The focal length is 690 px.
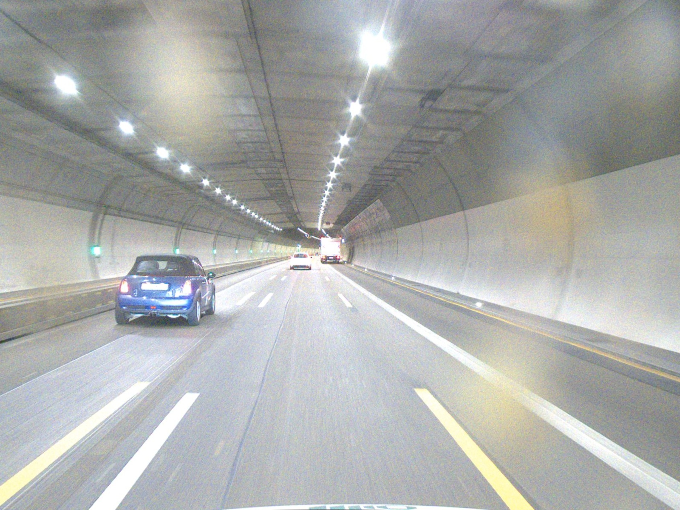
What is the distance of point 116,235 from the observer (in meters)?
35.0

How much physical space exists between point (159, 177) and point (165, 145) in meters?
7.64

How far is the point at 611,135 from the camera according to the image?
505 inches

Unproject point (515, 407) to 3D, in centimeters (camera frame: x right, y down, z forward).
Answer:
(177, 146, 695)

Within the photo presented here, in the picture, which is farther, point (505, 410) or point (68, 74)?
point (68, 74)

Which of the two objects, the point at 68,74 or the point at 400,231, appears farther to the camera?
the point at 400,231

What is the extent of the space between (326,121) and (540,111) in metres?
7.29

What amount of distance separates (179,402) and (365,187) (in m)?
33.6

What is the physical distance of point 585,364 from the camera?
31.9 ft

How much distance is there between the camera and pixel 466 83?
49.8 feet

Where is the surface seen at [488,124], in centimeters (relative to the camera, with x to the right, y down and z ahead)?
(394, -331, 1826)

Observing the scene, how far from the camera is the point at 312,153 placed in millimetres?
27392

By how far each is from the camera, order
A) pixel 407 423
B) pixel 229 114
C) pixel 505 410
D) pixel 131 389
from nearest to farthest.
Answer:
pixel 407 423, pixel 505 410, pixel 131 389, pixel 229 114

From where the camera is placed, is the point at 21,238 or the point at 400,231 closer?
the point at 21,238

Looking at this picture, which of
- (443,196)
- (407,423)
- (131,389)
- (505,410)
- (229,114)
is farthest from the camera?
(443,196)

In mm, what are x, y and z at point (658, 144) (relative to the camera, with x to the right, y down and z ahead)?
(5268, -1743, 11465)

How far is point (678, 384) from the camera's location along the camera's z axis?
27.1ft

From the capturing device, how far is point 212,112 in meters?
19.5

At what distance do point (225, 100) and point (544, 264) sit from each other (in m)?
9.11

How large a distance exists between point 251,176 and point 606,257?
24612 millimetres

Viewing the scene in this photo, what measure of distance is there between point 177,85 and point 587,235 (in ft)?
32.5

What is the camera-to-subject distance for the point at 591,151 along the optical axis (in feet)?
45.4

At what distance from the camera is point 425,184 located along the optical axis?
30.1m
